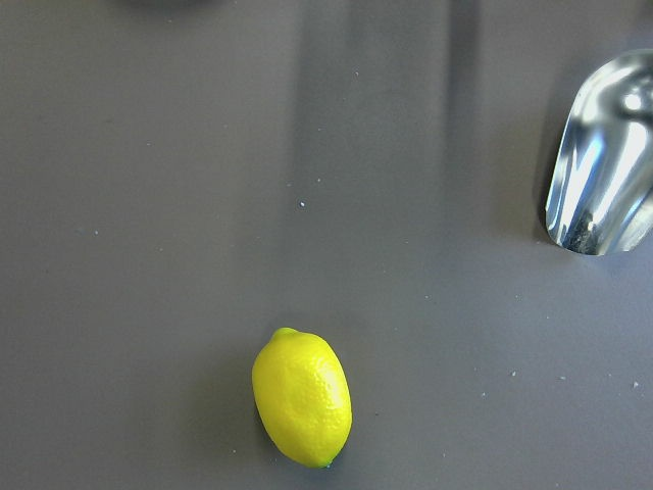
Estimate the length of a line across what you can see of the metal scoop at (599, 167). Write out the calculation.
True size ≈ 13.7 cm
Endpoints: (599, 68), (599, 254)
Size in the image = 254 − 68 = 186 px
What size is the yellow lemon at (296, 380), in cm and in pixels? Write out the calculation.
True size ≈ 9.2 cm
Endpoints: (280, 329), (325, 466)
Size in the image = √((325 − 280)² + (466 − 329)²) = 144 px
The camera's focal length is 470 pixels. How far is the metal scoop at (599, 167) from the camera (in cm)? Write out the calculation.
Depth = focal length × true size / size in the image = 470 × 13.7 / 186 = 34.6 cm
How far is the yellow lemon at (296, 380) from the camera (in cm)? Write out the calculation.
Depth = focal length × true size / size in the image = 470 × 9.2 / 144 = 30.0 cm
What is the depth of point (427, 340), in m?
0.354
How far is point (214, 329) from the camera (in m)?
0.362
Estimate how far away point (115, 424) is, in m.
0.354
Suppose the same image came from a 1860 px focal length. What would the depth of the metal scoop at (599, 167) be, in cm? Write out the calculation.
Depth = focal length × true size / size in the image = 1860 × 13.7 / 186 = 137.0 cm
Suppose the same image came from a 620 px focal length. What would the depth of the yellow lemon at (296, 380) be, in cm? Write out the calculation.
Depth = focal length × true size / size in the image = 620 × 9.2 / 144 = 39.6 cm
